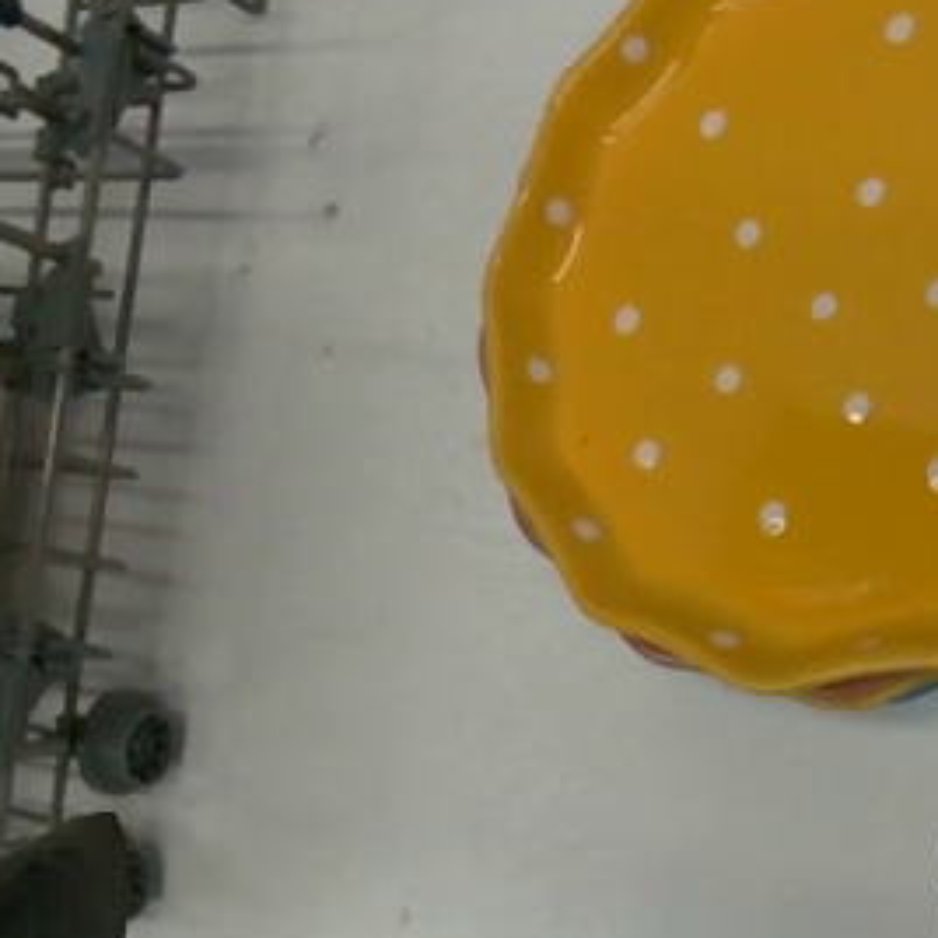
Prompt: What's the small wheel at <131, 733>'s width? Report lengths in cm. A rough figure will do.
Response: Roughly 3 centimetres.

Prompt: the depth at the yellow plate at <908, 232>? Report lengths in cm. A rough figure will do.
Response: The depth is 31 centimetres.

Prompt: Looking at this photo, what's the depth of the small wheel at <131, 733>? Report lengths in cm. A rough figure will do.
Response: That's 44 centimetres.

